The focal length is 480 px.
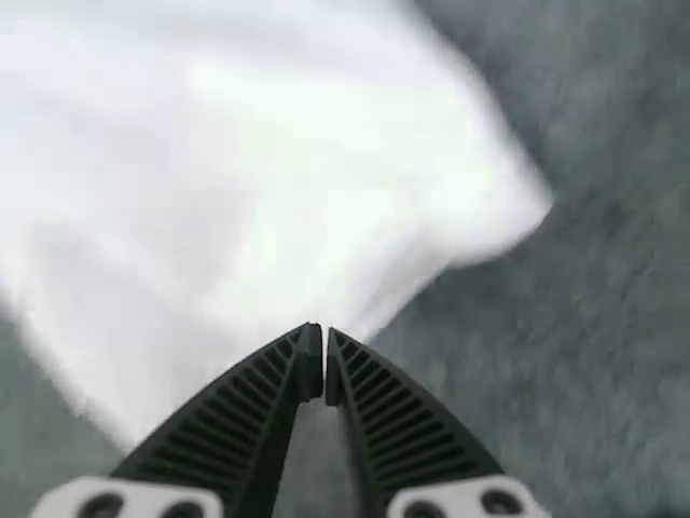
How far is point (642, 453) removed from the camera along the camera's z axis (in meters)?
0.206

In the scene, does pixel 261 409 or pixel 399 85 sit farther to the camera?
pixel 399 85

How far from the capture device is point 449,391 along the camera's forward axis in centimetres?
18.5

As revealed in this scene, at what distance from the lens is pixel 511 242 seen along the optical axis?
166 millimetres

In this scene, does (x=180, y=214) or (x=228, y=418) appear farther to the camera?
(x=180, y=214)

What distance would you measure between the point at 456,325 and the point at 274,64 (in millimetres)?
106

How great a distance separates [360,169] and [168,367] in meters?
0.095

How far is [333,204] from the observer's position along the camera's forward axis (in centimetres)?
15.6

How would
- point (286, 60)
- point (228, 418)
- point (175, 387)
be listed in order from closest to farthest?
point (228, 418) < point (286, 60) < point (175, 387)

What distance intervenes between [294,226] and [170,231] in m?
0.039

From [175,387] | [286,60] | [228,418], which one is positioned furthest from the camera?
[175,387]

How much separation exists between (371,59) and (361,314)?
8.3 centimetres

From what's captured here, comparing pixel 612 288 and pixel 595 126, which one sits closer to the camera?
pixel 595 126

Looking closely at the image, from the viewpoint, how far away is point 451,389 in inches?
7.25

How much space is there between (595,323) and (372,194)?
3.83 inches

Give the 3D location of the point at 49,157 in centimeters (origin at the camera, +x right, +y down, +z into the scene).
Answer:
(-9.0, -3.0, 14.4)

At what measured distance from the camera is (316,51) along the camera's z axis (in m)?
0.140

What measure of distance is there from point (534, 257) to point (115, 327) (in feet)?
0.472

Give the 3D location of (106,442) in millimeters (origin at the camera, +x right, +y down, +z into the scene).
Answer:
(-91, 67, 177)

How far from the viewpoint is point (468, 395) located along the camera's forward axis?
18.6cm

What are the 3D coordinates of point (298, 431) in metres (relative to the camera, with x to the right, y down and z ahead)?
(-0.022, 0.065, 0.184)

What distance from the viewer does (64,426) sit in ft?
0.571

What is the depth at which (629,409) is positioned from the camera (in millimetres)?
197
